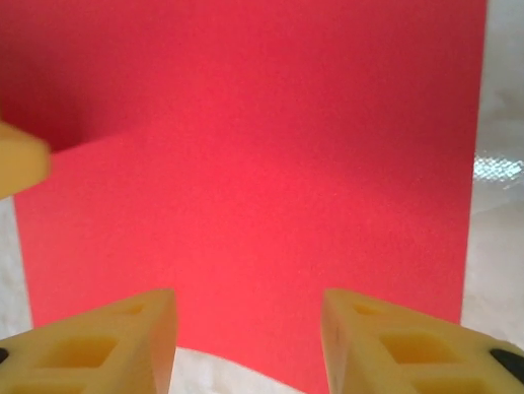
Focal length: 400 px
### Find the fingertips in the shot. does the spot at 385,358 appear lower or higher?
Lower

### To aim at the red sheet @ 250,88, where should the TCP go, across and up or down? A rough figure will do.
Right 1mm, up 25mm

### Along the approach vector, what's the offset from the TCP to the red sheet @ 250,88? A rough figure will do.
94mm

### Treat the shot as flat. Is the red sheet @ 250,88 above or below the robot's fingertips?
Above

